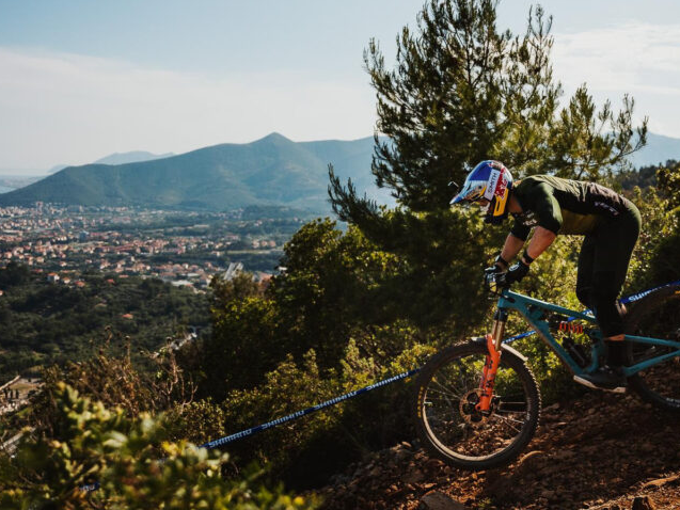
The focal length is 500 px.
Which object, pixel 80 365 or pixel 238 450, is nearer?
pixel 238 450

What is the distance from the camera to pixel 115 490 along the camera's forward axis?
1.68 meters

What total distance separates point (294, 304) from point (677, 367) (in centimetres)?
2267

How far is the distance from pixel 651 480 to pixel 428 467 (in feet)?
6.62

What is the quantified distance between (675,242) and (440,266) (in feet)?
32.5

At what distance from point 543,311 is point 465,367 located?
0.90 meters

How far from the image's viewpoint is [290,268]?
94.8 feet

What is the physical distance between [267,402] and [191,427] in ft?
5.15

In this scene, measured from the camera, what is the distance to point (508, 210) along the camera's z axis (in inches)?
171

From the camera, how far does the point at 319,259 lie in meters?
27.5

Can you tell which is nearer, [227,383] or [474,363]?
[474,363]

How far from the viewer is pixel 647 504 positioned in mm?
3364

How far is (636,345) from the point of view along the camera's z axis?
4736 millimetres

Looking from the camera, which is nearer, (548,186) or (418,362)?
(548,186)

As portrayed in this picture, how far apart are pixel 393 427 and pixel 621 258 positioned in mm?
4052

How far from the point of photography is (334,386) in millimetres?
9911

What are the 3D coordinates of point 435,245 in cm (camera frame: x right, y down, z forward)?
(332, -30, 1730)

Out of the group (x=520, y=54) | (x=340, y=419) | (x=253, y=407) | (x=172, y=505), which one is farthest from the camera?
(x=520, y=54)

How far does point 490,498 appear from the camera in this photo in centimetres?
425

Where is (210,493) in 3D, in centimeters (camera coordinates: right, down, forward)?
(-40, 75, 154)

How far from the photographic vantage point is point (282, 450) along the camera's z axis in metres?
7.26

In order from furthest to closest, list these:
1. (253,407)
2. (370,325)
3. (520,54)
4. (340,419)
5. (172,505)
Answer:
1. (370,325)
2. (520,54)
3. (253,407)
4. (340,419)
5. (172,505)

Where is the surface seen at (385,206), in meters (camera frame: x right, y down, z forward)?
(1.78, -1.85, 19.12)
